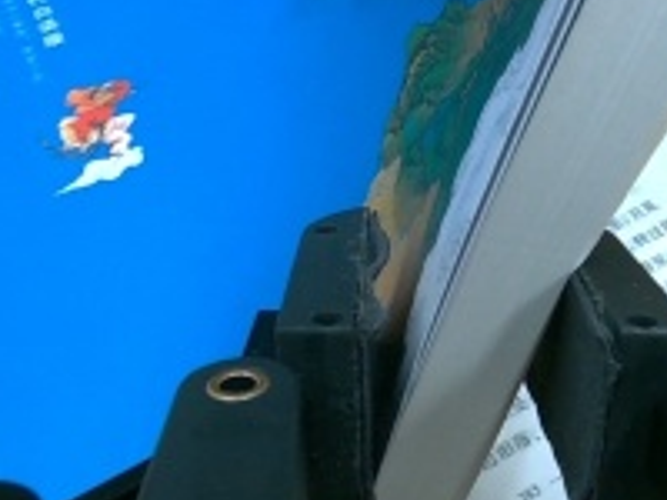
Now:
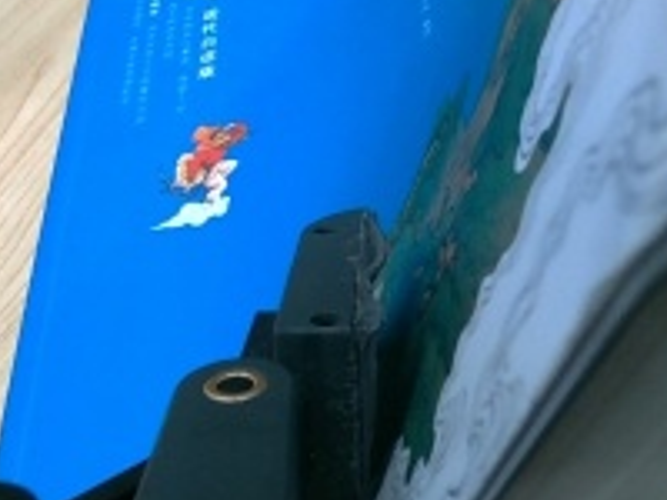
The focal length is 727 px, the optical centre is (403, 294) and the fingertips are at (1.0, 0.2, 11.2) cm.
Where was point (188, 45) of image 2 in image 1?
[17, 18]
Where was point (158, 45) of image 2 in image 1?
out of view
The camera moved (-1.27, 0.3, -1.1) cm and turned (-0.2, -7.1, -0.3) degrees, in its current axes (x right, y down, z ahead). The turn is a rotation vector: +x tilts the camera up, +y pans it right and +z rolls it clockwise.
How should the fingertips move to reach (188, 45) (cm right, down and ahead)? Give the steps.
In image 1: (17, 18)
Lens distortion: small
Without the rotation = (17, 18) rotated by (0.2, 7.1, 0.3) degrees = (127, 29)
Parallax in x = 127 − 188 = -61 px
Pixels from centre = 127 − 403 = -276 px
Depth = (focal length × move right − pixels from centre × move ahead) / parallax = (727 × (-1.27) − (-276) × (-1.1)) / (-61) = (-923.29 − 303.6) / (-61) = -1226.89 / (-61) = 20.1 cm
Right of the camera = (x − centre x) × depth / focal length = (188 − 403) × 20.1 / 727 = -5.9 cm
Down from the camera = (y − centre y) × depth / focal length = (45 − 294) × 20.1 / 727 = -6.9 cm
From the fingertips = (right, down, depth) − fingertips = (-5.9, -6.9, 20.1) − (1.0, 0.2, 11.2) = (-6.9, -7.1, 8.9) cm
Would closing now pinch that exact spot? no
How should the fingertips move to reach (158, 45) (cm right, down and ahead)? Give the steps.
In image 1: out of view, so can't triangulate
Depth by eye ≈ 21.2 cm
Right of the camera = (x − centre x) × depth / focal length = (158 − 403) × 21.2 / 727 = -7.1 cm
Down from the camera = (y − centre y) × depth / focal length = (45 − 294) × 21.2 / 727 = -7.3 cm
From the fingertips = (right, down, depth) − fingertips = (-7.1, -7.3, 21.2) − (1.0, 0.2, 11.2) = (-8.1, -7.5, 10.0) cm
Would closing now pinch that exact spot? no
